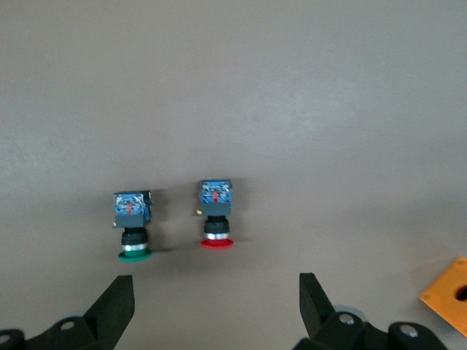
Q: Suppose a fan blew on the orange block at 449,295 from the side that faces away from the centre of the picture. Which way would it get pushed, right or left?
A: left
Q: If you slide a sheet of paper up over the printed photo from its bottom edge, which of the red button at 217,211 or the orange block at 449,295 gets hidden first?
A: the orange block
Q: If you slide a sheet of paper up over the printed photo from its bottom edge, which of the red button at 217,211 or the orange block at 449,295 gets hidden first?
A: the orange block
Q: Which direction, right or left, do you sweep the orange block at 449,295 to get it farther from the gripper, as the camera sees it?
A: right
